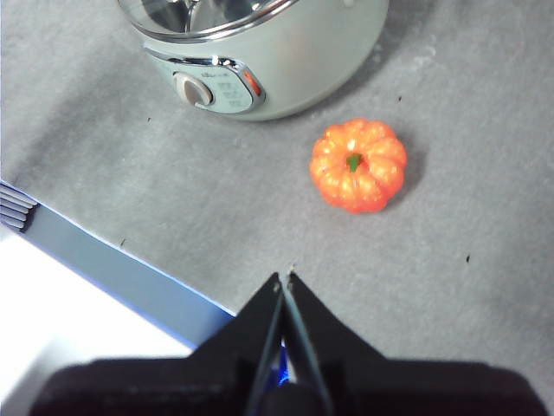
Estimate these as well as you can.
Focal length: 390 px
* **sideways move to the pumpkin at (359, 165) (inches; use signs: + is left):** -2.5
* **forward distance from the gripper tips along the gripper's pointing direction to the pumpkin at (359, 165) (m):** 0.196
